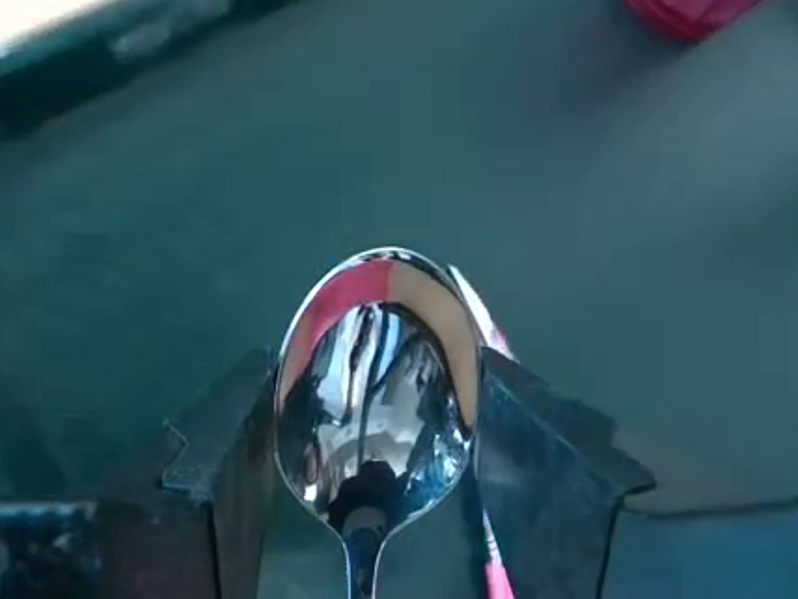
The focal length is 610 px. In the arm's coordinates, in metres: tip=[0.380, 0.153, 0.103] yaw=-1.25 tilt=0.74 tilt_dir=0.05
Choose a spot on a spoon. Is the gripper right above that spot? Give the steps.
Spoon: pixel (370, 387)
Spot straight below the gripper: (372, 374)
Gap right in the picture ≈ -0.007 m
Gap up in the picture ≈ -0.005 m
Picture right, in the arm's axes = (cos(yaw), sin(yaw)) = (cos(-1.25), sin(-1.25)) = (0.315, -0.949)
Picture up, in the arm's axes = (-sin(yaw), cos(yaw)) = (0.949, 0.315)
Move = gap right × picture right + gap up × picture up = -0.007 × (0.315, -0.949) + (-0.005) × (0.949, 0.315) = (-0.007, 0.005) m
Target = tip + move = (0.380, 0.153) + (-0.007, 0.005) = (0.373, 0.158) m
Length of the move = √((-0.007)² + 0.005²) = 0.009 m
Lined up (within 0.02 m)? 0.009 < 0.02, so yes
